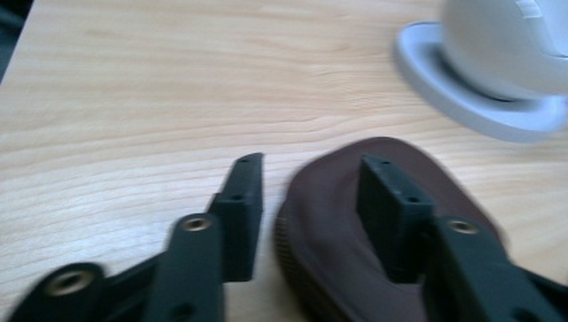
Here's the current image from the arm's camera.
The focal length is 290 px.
please estimate depth for the point at 468,73
(Unit: meters)
Answer:
0.239 m
Between the point at 18,66 and the point at 327,197, what's closest to the camera?
Answer:
the point at 327,197
Which one is more distant from the lens: the point at 531,105 or the point at 46,161?
Answer:
the point at 531,105
Guess how far the point at 515,215 is from the lens. (Unit: meters)
Answer:
0.193 m
how far away is the point at 138,23 from the camera in this shot
(Unit: meters)
Answer:
0.228 m
How much is the distance from the point at 138,23 to the point at 327,197 (meters)?
Answer:
0.208 m
